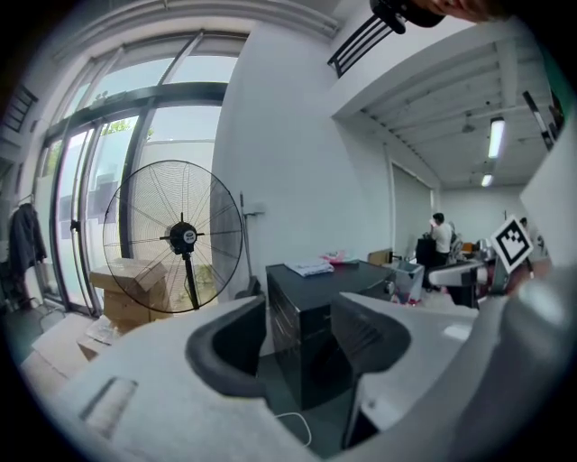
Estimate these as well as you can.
Q: For the spot at [272, 201] and the spot at [179, 276], how much farther from the camera is the first?
A: The gap is 40.4 centimetres.
Q: Is the spot at [197, 186] or the spot at [307, 159] the nearer one?
A: Looks like the spot at [197, 186].
Q: I'd like the distance from the camera to the spot at [398, 216].
A: That's 215.9 centimetres.
